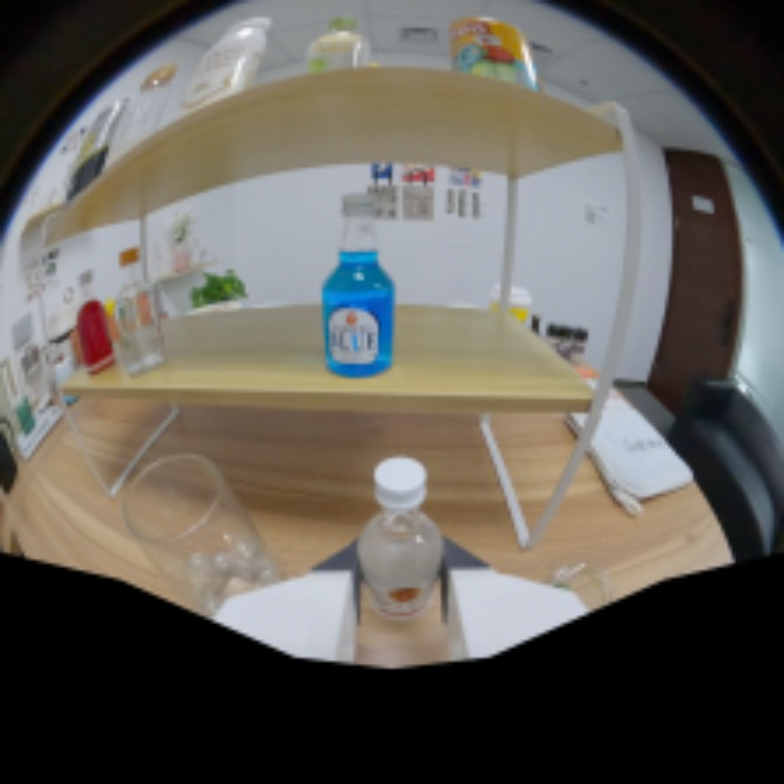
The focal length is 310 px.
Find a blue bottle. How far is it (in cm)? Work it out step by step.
Position in the image: (358, 299)
Endpoints: (323, 285), (393, 285)
Apparent size = 393 - 323 = 70 px
Physical size: about 3.6 cm
Depth = focal length * physical size / apparent size = 310 * 3.6 / 70 = 15.9 cm
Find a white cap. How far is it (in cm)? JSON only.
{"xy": [411, 491], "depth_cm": 8.5}
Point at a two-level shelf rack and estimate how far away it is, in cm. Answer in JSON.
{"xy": [484, 362], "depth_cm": 19.3}
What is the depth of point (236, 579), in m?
0.118
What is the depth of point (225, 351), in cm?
20.5
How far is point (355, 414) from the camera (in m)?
0.423
